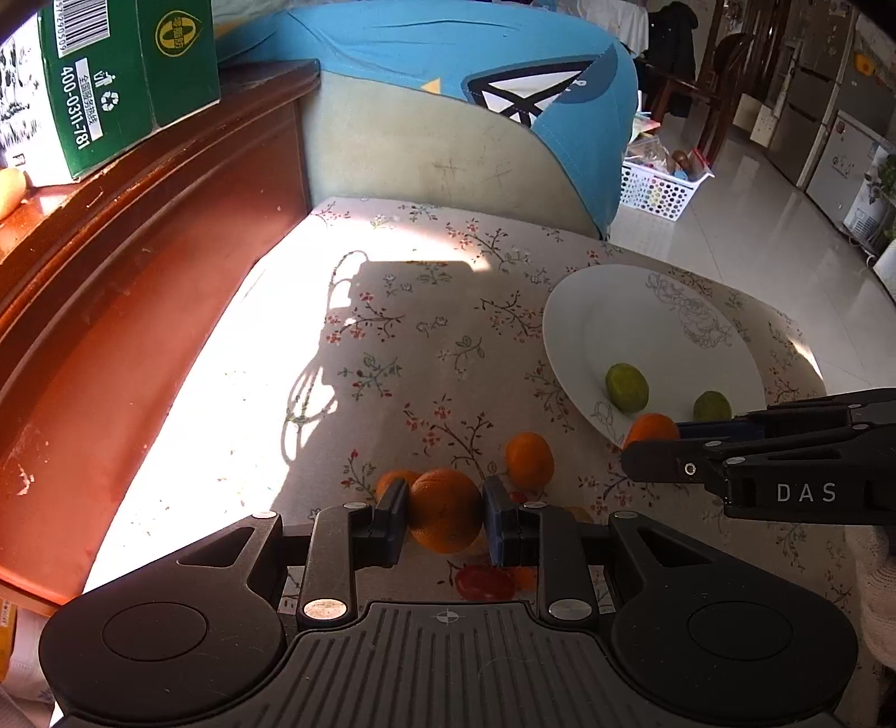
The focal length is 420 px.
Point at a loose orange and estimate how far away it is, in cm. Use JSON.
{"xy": [530, 458], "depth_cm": 22.7}
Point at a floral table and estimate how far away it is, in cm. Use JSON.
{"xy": [402, 348], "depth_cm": 30.0}
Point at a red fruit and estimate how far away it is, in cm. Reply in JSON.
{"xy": [484, 583], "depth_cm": 19.4}
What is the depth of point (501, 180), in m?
0.369
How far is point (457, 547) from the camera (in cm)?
14.1
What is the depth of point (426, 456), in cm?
25.3
